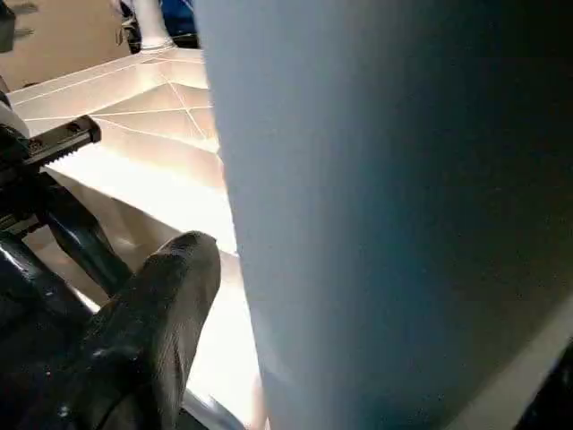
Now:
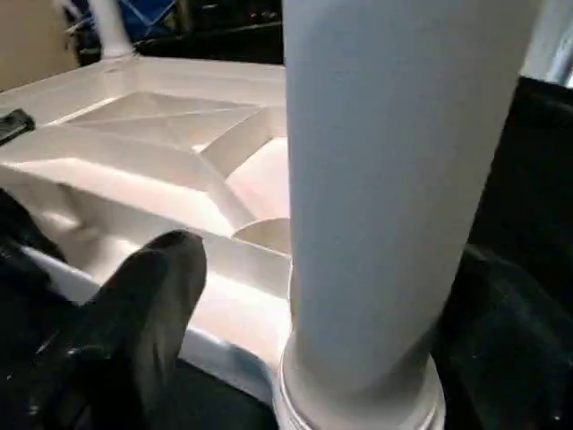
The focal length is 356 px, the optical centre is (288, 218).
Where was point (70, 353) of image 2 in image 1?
on the gripper
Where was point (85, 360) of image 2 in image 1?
on the gripper
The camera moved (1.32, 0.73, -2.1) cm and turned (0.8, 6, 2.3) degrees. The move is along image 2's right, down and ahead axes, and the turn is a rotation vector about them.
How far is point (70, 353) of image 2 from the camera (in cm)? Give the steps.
Match in image 1: it moves with the camera, so can't triangulate
Depth by eye ≈ 5.1 cm
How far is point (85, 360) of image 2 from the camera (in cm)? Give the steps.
Match in image 1: it moves with the camera, so can't triangulate
Depth by eye ≈ 5.1 cm
